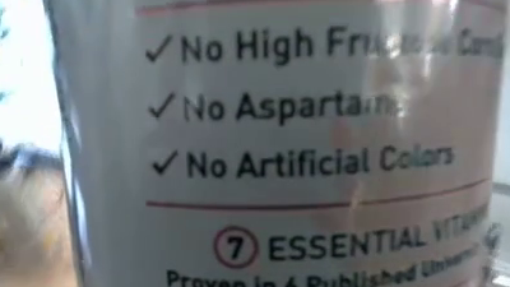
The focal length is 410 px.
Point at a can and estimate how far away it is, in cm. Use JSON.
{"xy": [278, 89], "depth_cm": 4.4}
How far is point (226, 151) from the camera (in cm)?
4.5
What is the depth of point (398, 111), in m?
0.05
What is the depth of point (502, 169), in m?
1.81
